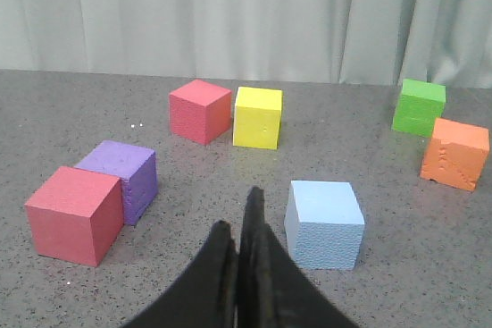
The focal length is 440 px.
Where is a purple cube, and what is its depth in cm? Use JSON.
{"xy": [131, 163], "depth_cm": 44.1}
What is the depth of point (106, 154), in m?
0.453
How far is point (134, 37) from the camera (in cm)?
73.9
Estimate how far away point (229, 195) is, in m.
0.501
